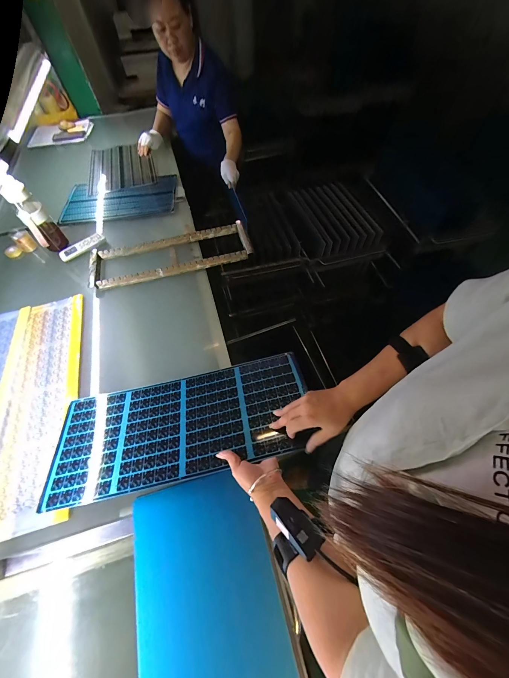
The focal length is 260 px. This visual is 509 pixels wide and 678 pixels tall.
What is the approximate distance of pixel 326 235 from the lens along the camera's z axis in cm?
121.6

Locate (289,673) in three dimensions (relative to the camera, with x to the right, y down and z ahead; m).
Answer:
(0.057, 0.551, 0.429)

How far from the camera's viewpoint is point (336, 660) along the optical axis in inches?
9.71

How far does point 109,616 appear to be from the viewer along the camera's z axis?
45.6cm

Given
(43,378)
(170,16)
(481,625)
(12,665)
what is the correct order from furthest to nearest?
(170,16), (43,378), (12,665), (481,625)

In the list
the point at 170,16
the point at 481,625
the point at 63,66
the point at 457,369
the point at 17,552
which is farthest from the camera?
the point at 63,66

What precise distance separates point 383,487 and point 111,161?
1626mm

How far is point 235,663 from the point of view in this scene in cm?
43.7

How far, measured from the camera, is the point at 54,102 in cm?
142.3

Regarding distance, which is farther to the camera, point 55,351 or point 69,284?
point 69,284

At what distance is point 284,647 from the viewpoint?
0.447 m

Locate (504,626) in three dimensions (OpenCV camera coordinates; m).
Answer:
(0.112, 0.128, 0.117)

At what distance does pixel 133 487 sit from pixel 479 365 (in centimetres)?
57.4

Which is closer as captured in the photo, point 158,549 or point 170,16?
point 158,549

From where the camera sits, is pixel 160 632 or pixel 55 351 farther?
pixel 55 351

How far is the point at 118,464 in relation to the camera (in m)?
0.537

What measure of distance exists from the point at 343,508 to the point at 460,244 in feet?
5.107

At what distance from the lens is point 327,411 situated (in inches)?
17.77

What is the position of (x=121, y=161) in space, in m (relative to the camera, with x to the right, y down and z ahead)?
(-0.635, -0.847, 1.247)

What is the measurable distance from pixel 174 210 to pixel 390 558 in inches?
47.25

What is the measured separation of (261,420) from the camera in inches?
21.59

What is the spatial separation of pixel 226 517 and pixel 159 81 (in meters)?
1.748

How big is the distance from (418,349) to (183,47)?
1.435 metres
